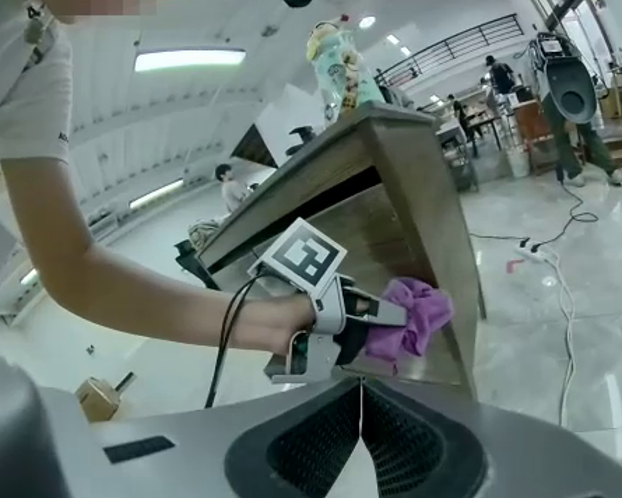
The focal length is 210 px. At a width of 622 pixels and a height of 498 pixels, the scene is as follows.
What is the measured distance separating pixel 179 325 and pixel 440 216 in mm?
413

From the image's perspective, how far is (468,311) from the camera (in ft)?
1.244

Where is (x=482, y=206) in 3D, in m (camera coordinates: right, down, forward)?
(1.498, -0.433, 1.497)

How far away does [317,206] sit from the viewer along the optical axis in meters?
0.330

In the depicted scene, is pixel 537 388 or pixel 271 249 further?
pixel 537 388

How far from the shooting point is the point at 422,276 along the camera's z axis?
0.270 m

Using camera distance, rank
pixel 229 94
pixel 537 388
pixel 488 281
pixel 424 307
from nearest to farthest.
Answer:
pixel 424 307 → pixel 537 388 → pixel 488 281 → pixel 229 94

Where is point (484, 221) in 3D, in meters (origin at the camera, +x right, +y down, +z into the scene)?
(1.276, -0.246, 1.259)

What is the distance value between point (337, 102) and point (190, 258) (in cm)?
265.8

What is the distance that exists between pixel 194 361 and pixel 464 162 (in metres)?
3.637

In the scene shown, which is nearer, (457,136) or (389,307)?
(389,307)

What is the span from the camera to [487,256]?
91.7cm

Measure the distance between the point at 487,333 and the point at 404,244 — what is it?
0.658 meters

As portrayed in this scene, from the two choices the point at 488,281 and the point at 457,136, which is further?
the point at 457,136

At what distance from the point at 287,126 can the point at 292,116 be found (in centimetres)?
22.6

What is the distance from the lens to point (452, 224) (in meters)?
0.391

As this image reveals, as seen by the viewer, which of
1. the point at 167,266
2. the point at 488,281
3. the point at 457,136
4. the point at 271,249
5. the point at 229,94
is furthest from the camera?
the point at 167,266

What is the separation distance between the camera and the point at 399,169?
9.39 inches

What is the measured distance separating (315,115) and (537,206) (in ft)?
11.959

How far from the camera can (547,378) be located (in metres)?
0.290

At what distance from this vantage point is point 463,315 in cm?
33.7

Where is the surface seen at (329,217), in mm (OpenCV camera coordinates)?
(27, -48, 324)

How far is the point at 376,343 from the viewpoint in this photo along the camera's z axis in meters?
0.229
